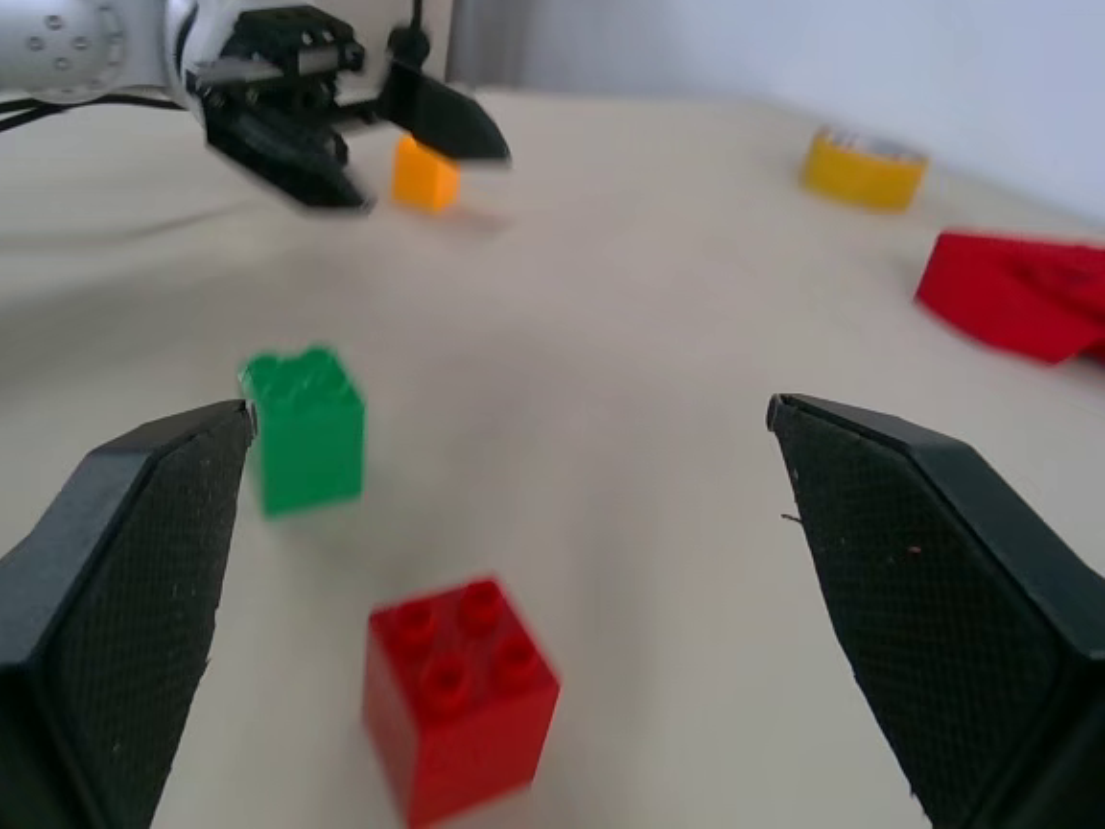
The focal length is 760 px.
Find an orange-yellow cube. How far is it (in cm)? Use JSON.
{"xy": [423, 173], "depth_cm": 44.0}
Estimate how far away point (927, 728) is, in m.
0.07
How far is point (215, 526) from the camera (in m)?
0.09
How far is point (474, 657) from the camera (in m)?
0.15
